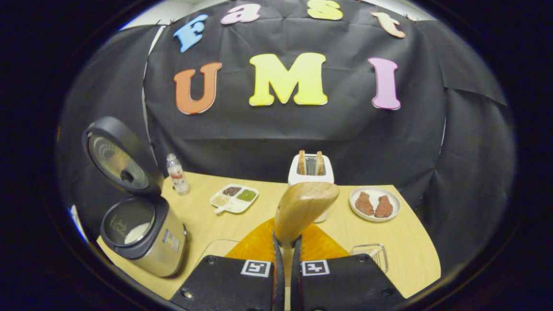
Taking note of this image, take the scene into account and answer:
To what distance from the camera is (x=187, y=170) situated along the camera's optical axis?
82.5 centimetres

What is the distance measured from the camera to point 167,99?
0.642 m

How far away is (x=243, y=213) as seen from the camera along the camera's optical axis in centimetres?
47.8

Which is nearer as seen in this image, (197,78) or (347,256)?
(347,256)

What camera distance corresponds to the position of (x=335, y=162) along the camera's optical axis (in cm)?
72.1

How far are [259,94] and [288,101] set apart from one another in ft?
0.460

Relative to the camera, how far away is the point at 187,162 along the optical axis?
0.803m

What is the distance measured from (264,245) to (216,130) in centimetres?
73.7

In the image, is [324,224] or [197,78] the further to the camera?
[197,78]

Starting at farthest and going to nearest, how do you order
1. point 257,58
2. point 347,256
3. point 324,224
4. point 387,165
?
point 387,165 > point 257,58 > point 324,224 > point 347,256

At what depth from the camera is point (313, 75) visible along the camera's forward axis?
61.3cm

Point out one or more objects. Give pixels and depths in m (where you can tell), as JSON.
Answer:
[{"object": "light wood counter", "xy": [408, 261]}, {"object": "pale wooden spoon", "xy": [303, 207], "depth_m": 0.083}]

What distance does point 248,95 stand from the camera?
2.197ft

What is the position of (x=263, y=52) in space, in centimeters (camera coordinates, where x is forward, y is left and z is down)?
(59.6, 7.3, -57.1)

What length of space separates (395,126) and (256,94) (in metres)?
0.717

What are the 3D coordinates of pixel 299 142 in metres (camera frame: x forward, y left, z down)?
(0.707, -0.108, -0.068)

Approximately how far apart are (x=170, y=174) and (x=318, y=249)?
0.612 meters

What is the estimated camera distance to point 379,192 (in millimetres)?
505
